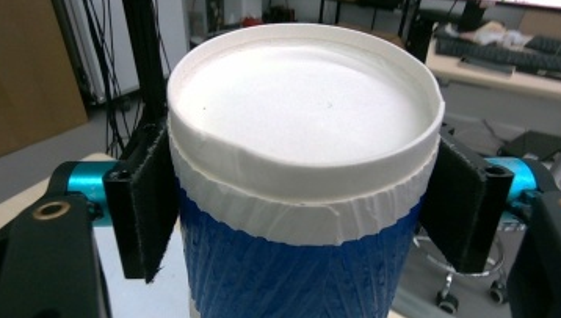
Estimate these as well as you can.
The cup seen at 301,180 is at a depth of 0.06 m.
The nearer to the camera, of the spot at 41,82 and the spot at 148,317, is the spot at 148,317.
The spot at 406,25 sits 2.71 m from the camera.
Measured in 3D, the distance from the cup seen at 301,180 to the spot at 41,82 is 2.05 m.
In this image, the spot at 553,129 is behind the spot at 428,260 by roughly 0.26 m.
